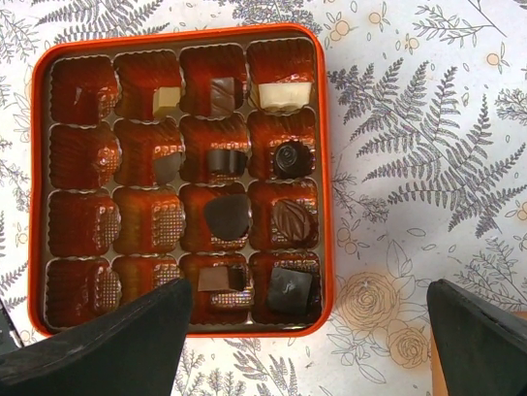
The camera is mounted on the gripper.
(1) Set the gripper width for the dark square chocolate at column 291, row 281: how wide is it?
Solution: Approx. 2.6 centimetres
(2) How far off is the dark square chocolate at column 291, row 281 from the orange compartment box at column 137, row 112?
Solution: Approx. 15.7 centimetres
